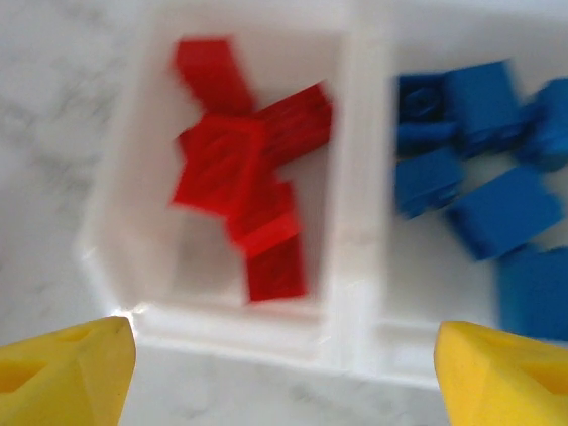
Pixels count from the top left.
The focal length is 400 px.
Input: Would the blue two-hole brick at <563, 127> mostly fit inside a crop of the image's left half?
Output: no
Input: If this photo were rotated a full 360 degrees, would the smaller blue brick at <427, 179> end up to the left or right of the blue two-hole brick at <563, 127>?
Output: left
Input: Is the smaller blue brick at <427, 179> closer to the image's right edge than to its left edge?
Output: yes
